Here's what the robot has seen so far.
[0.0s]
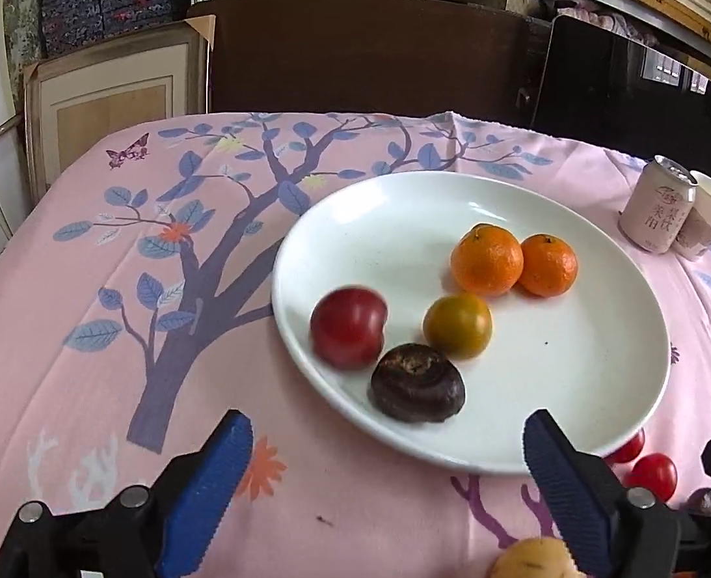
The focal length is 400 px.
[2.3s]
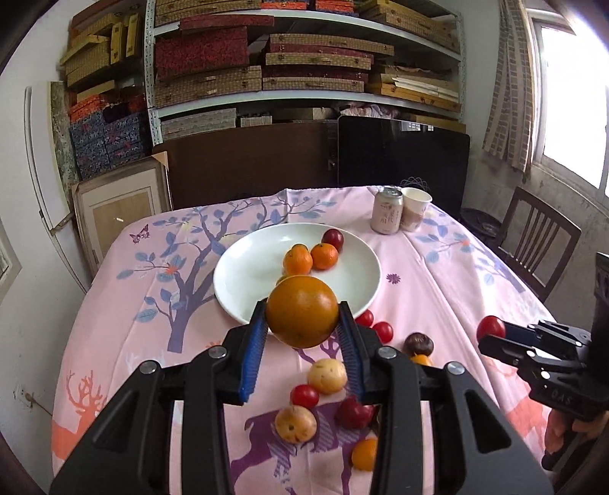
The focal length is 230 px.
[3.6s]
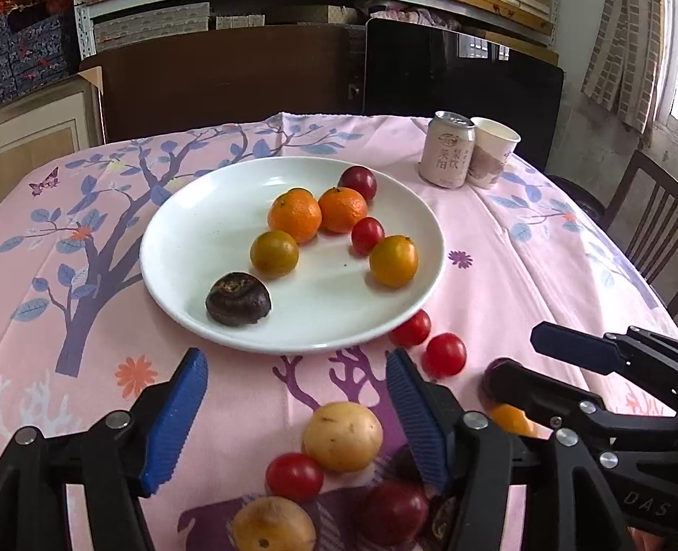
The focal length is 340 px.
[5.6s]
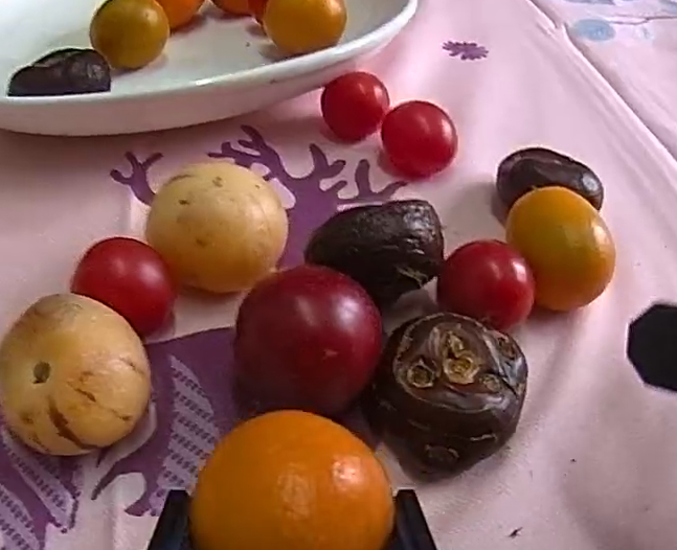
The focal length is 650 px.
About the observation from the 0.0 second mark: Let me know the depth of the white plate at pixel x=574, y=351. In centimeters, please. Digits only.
22.4

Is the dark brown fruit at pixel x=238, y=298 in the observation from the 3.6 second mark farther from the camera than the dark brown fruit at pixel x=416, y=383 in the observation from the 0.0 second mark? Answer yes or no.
Yes

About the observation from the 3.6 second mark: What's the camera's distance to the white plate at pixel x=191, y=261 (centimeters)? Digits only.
26.5

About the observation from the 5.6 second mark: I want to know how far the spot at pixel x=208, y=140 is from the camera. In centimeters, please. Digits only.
25.5

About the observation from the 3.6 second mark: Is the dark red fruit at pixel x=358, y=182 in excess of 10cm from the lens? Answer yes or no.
Yes

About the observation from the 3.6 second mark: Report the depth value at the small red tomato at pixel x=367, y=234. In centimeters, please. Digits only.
27.3

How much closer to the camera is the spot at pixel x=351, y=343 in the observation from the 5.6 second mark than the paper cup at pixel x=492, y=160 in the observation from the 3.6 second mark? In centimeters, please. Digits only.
23.9

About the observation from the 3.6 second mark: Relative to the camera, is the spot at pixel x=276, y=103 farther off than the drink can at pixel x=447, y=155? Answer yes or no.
Yes

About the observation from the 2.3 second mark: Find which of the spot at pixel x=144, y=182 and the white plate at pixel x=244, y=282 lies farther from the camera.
spot at pixel x=144, y=182

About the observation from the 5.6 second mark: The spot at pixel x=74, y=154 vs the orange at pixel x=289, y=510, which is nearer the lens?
orange at pixel x=289, y=510

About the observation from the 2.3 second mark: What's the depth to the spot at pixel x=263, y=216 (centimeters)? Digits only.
53.5

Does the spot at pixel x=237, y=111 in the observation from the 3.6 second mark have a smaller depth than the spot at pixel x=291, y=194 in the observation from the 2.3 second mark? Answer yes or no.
No

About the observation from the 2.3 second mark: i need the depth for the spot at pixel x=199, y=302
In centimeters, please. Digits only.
33.5

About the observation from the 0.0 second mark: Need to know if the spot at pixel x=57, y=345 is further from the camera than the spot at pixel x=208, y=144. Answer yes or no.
No

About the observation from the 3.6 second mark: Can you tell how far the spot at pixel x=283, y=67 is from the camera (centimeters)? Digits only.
91.3

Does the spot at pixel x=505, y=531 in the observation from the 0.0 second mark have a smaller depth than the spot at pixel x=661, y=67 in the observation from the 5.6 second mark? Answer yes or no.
Yes

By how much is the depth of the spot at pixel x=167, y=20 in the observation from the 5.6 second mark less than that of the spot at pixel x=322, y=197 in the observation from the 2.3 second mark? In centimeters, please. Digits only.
34.0

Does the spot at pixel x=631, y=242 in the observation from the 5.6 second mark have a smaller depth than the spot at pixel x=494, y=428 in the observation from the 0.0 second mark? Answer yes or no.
No

